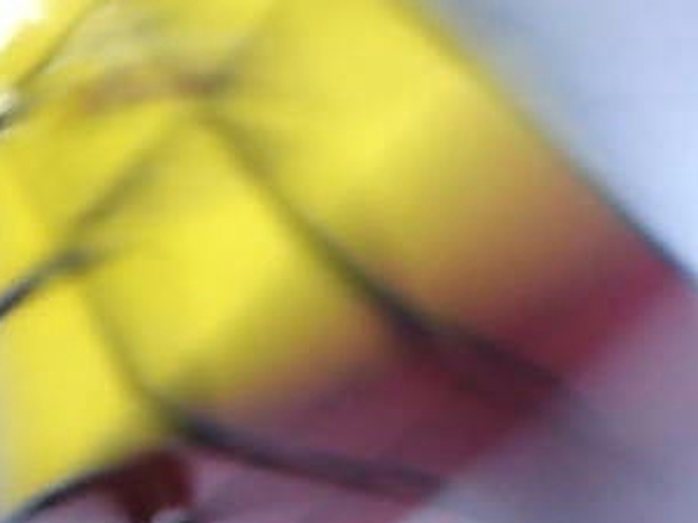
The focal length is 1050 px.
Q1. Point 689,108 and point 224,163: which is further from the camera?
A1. point 689,108

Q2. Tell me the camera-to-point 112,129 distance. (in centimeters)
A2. about 9.8cm

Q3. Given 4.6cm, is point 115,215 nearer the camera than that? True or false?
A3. false

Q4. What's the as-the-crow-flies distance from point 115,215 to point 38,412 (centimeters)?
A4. about 1.9cm

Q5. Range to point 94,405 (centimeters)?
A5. about 9.0cm

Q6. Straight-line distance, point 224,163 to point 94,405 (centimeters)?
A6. about 2.3cm

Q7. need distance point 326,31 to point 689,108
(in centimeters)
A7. about 6.2cm

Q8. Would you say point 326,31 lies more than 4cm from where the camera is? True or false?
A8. true

